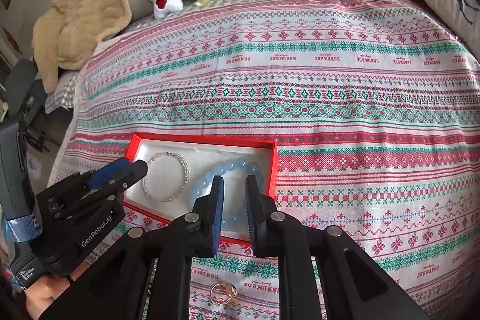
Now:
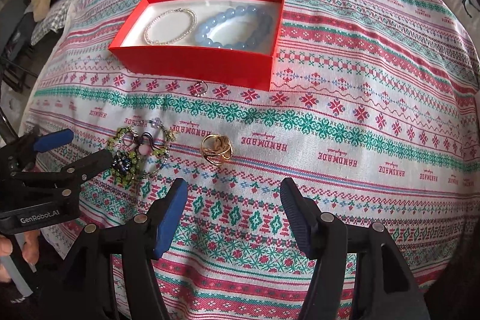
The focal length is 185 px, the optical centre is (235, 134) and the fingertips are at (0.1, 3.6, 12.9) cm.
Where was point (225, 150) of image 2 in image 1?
[231, 293]
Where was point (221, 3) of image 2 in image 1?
[210, 151]
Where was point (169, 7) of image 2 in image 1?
[161, 148]
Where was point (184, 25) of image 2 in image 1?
[177, 178]
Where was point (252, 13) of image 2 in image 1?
[242, 168]
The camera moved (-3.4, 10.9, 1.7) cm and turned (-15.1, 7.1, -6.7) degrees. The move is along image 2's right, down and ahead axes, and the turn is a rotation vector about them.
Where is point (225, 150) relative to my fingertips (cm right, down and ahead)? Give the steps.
In image 1: (231, 293)
Lens distortion: too large to triangulate
Depth ≈ 16.7 cm
Right of the camera = (x - centre x) · depth / focal length = (225 - 235) · 16.7 / 185 = -0.9 cm
Down from the camera = (y - centre y) · depth / focal length = (150 - 134) · 16.7 / 185 = 1.4 cm
From the fingertips = (right, down, depth) - fingertips = (-0.9, 1.4, 16.7) - (0.1, 3.6, 12.9) = (-1.0, -2.2, 3.8) cm
Between the fingers? no
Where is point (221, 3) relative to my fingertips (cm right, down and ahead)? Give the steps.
In image 1: (210, 151)
Lens distortion: too large to triangulate
Depth ≈ 16.9 cm
Right of the camera ≈ -1.6 cm
Down from the camera ≈ -14.6 cm
From the fingertips = (right, down, depth) - fingertips = (-1.6, -14.6, 16.9) - (0.1, 3.6, 12.9) = (-1.7, -18.2, 4.0) cm
Between the fingers? no
